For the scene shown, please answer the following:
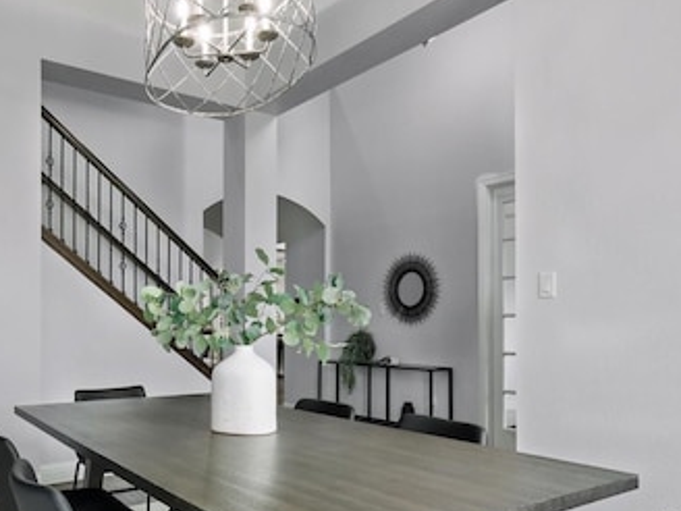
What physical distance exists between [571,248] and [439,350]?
3.06 m

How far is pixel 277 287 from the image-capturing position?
211 centimetres

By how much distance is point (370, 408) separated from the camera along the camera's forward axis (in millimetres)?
6433

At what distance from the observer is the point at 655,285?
2.76 m

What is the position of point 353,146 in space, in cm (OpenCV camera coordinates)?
(10, -116, 712)

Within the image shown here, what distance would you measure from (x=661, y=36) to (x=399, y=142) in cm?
386

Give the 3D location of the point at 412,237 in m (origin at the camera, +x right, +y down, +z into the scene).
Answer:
(0.65, -0.15, 6.38)

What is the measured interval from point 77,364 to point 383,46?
124 inches

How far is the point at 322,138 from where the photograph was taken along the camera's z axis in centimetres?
741

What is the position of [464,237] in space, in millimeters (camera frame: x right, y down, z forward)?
(1053, -134, 5912)

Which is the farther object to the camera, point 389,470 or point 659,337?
point 659,337

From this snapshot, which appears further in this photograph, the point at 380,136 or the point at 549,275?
the point at 380,136

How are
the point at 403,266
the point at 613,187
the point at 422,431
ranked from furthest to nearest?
the point at 403,266 > the point at 613,187 > the point at 422,431

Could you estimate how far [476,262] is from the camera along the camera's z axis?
5760mm

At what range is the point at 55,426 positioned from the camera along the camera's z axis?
208 cm

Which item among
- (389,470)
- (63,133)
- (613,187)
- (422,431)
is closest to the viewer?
(389,470)

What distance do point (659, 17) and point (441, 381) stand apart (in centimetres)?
368

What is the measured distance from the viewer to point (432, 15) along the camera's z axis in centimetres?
394

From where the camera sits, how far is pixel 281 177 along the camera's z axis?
703cm

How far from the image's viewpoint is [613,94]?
298cm

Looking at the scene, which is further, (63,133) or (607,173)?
(63,133)

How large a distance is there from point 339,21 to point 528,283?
7.42 feet

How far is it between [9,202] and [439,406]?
4006 mm
